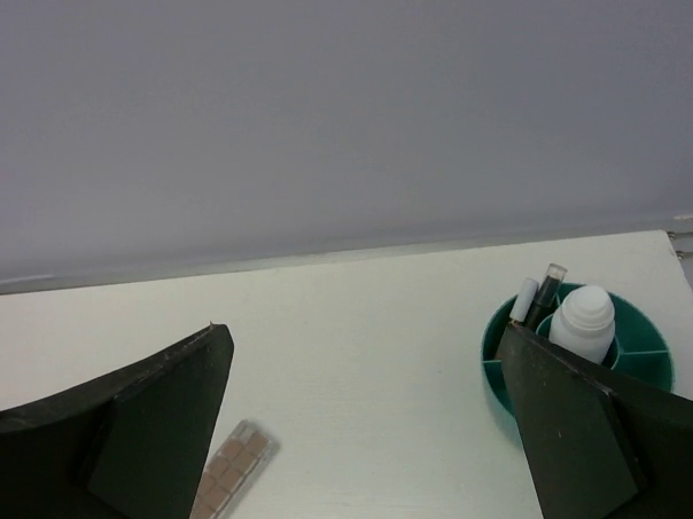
Q: can you tell me if the small white bottle is down or up from the palette in the picture?
A: up
Q: Is the gripper to the right or left of the palette in the image?
A: right
Q: Which horizontal direction in the frame should the gripper slide to get away from the small white bottle?
A: left
Q: To reach where the small white bottle sits, must the palette move closer to the camera or farther from the camera?
A: closer
